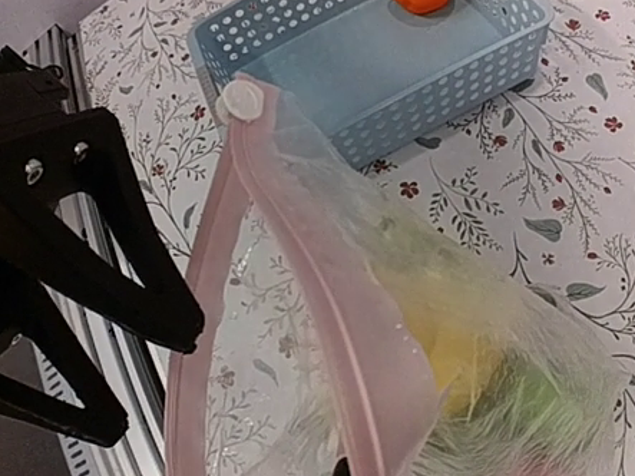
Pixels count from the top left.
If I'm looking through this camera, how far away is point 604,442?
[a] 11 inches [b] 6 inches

[a]

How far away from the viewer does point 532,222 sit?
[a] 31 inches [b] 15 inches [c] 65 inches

[b]

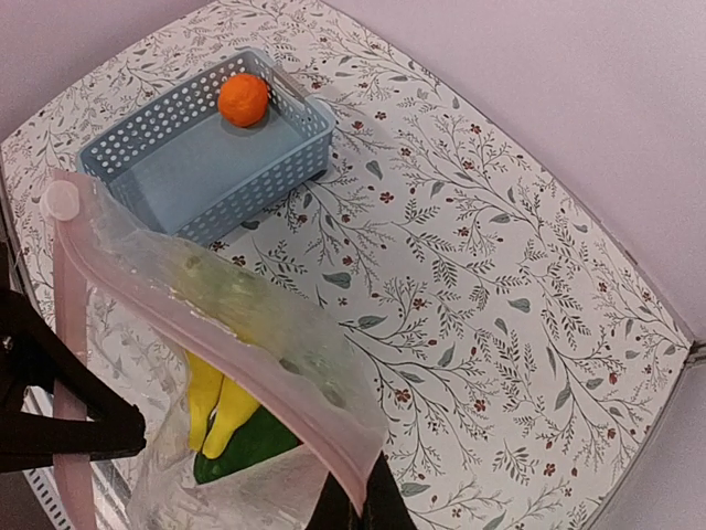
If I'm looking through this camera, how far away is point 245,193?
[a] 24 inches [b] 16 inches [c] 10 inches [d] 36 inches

[b]

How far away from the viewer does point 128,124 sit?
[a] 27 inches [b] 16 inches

[b]

